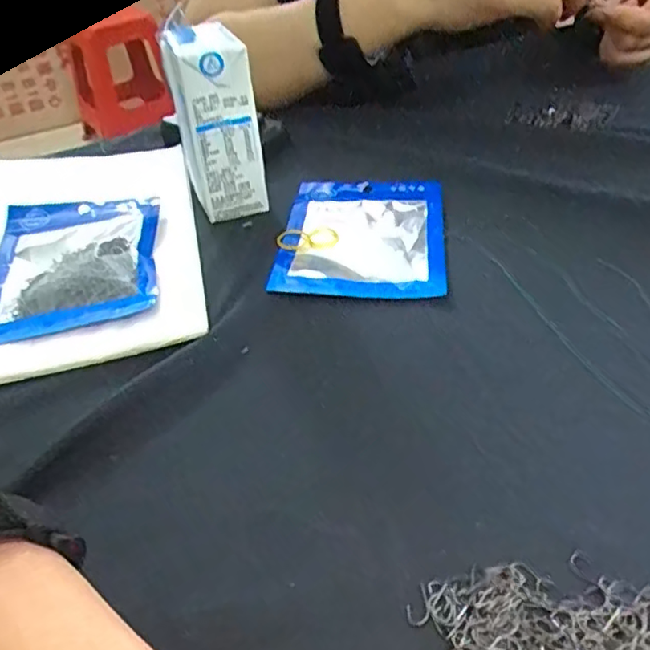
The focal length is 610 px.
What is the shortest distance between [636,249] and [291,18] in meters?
0.325

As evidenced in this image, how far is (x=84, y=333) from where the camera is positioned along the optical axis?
31.7cm

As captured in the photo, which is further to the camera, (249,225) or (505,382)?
(249,225)

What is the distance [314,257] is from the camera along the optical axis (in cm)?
36.3

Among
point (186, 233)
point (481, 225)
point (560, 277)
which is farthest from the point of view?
point (186, 233)

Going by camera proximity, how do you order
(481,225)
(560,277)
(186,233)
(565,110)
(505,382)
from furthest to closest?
(565,110) → (186,233) → (481,225) → (560,277) → (505,382)

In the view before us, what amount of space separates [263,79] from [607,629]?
0.429 meters

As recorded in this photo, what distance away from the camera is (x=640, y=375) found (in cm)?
28.3

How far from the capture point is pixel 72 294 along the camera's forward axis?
0.332 meters

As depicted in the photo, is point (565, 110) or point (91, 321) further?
point (565, 110)

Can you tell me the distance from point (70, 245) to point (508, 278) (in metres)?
0.260

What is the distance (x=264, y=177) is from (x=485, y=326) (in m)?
0.178

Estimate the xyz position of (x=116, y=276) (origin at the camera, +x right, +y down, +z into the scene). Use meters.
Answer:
(-0.114, -0.027, 0.335)

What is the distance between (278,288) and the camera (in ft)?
1.091

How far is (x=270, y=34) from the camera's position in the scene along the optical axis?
468mm

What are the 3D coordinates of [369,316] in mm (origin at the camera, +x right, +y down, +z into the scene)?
(24, -5, 327)

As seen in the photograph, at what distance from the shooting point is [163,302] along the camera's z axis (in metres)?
0.333

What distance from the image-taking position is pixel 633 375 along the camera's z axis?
11.13 inches

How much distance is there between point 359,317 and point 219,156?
0.137 meters

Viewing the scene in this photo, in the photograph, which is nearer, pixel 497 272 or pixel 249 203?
pixel 497 272

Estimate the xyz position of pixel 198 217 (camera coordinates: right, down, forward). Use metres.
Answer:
(-0.088, -0.075, 0.422)

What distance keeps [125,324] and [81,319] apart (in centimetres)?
2.4

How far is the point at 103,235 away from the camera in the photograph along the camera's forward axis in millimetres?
372
